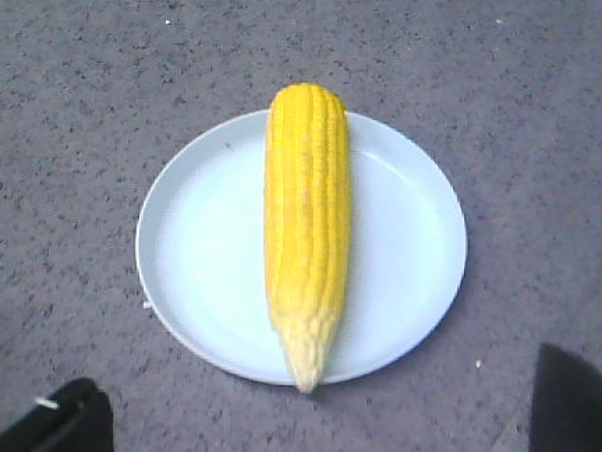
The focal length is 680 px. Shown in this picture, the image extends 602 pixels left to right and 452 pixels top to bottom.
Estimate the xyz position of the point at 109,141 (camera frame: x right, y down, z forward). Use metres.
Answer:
(-0.123, -0.054, 0.444)

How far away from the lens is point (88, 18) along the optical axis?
0.504m

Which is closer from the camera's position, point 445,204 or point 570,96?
point 445,204

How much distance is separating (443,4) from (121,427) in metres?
0.371

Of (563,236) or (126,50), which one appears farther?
(126,50)

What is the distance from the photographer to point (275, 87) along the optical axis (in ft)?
1.541

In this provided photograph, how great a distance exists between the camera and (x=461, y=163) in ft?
1.423

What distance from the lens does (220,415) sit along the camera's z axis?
0.348 metres

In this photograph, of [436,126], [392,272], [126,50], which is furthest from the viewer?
[126,50]

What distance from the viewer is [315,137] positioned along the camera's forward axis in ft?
1.239

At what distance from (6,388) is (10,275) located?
0.067 m

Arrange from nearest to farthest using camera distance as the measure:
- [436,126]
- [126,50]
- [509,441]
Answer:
1. [509,441]
2. [436,126]
3. [126,50]

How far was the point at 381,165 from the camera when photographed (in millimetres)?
424

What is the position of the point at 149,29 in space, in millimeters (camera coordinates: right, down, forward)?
(-108, -140, 498)

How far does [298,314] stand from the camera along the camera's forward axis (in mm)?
331

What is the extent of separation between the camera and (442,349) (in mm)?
366

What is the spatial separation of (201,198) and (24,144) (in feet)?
0.407

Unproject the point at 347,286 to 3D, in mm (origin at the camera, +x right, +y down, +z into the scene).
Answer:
(26, 34, 382)

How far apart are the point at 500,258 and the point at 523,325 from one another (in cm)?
4.3

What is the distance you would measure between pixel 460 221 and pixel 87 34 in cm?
29.8

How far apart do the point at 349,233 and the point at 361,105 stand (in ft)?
0.422

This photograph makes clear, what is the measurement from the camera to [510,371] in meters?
0.360
